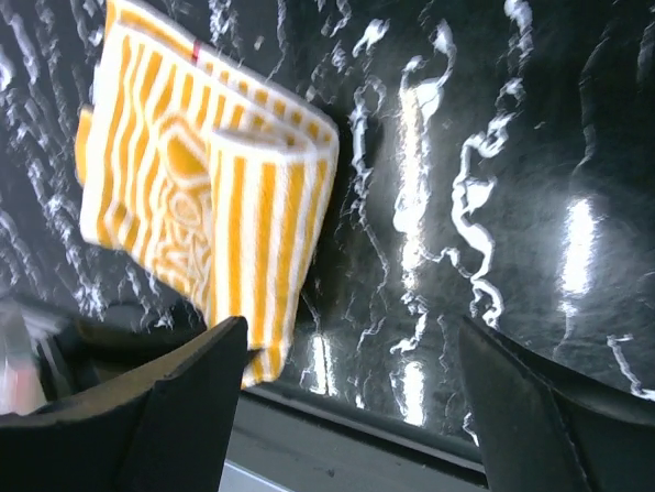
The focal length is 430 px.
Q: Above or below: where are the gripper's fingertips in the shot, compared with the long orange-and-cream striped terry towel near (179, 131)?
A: below
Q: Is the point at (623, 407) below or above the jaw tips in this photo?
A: below
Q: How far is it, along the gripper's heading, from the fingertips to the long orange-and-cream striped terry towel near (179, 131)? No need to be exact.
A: 0.19 m
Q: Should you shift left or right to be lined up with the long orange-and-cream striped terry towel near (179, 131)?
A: left
